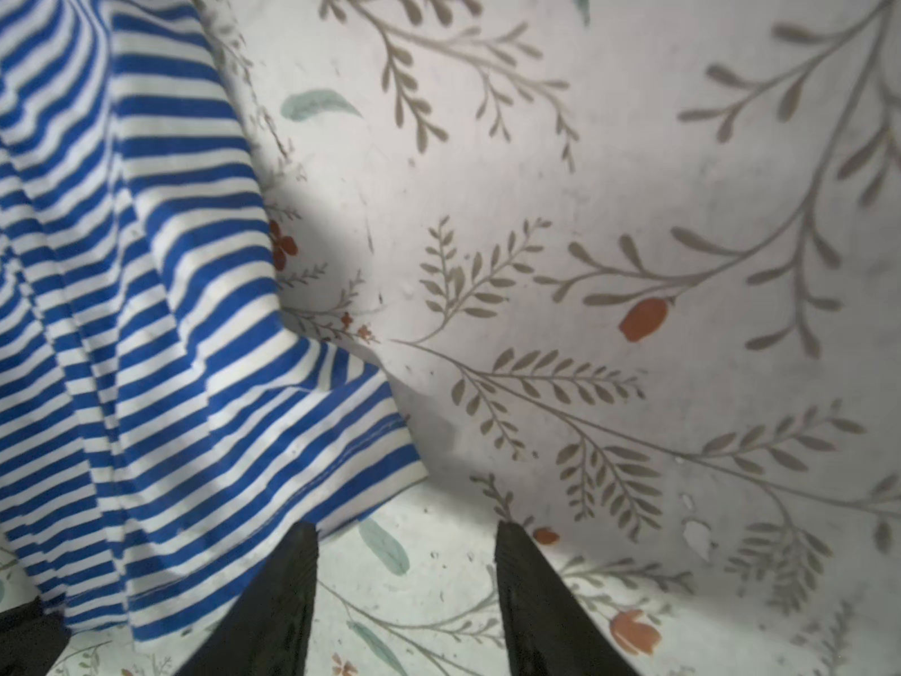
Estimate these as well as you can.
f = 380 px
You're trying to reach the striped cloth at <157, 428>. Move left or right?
Left, that's it.

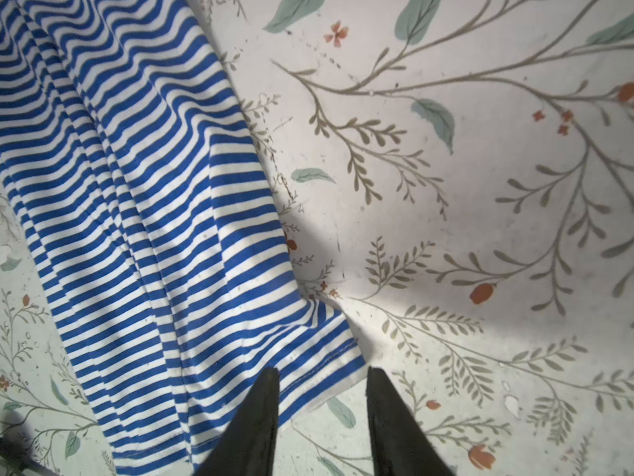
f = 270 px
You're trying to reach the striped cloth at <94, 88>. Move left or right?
Left, that's it.

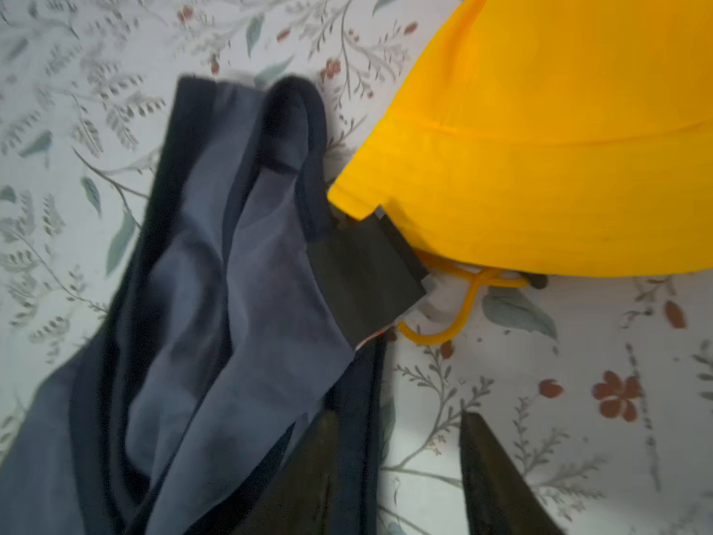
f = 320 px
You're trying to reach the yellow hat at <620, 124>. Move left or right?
Right, that's it.

